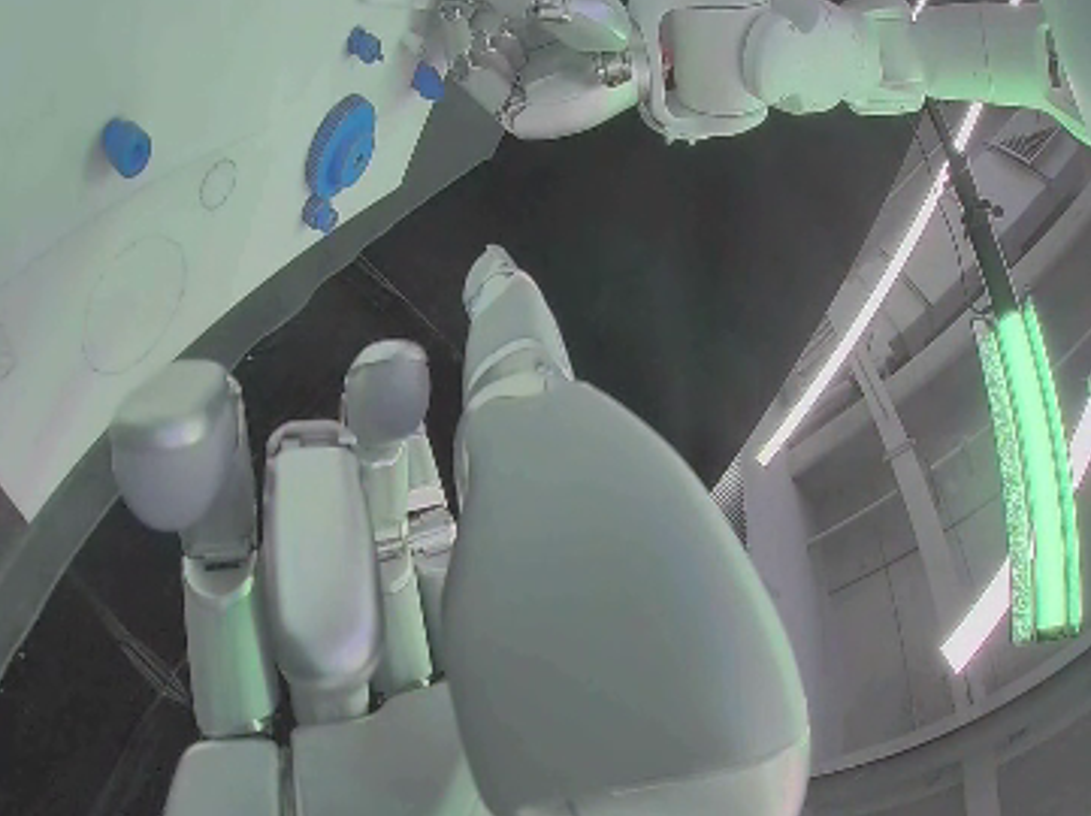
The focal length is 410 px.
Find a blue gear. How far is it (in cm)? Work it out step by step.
Pixel: (343, 146)
Edge pixels: (317, 198), (366, 101)
Size in the image = √((366 − 317)² + (198 − 101)²) = 109 px
True size ≈ 6.0 cm
Depth = focal length × true size ÷ size in the image = 410 × 6.0 ÷ 109 = 22.6 cm
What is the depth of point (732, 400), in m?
1.183
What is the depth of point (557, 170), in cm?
94.5
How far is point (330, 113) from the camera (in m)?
0.208
